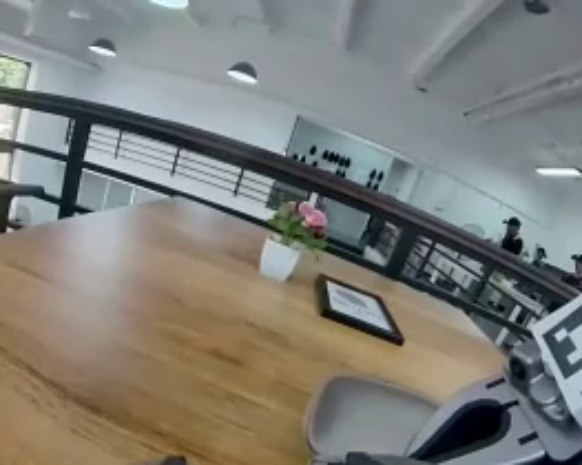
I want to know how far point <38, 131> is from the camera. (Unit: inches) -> Depth: 205.4 inches.
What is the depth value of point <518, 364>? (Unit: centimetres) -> 20.9 centimetres.
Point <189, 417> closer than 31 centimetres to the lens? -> Yes
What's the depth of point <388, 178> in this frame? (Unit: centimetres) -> I'd estimate 637.9 centimetres.
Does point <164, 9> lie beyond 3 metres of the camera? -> Yes
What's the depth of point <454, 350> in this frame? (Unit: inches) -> Around 23.9 inches.
